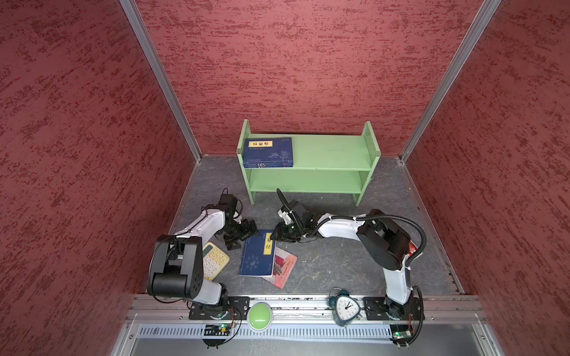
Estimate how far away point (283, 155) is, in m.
0.811
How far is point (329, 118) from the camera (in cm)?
106.8
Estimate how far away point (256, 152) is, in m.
0.829
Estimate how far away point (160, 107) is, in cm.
92.4
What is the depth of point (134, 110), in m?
0.769
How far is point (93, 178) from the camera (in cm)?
60.6
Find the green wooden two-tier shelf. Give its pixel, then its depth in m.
(321, 164), 0.820 m
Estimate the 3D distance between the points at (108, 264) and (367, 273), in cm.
88.5
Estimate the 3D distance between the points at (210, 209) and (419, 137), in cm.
108.0
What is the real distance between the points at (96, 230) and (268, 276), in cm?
55.7
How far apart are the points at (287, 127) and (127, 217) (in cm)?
76.7
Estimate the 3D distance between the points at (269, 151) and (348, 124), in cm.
49.5
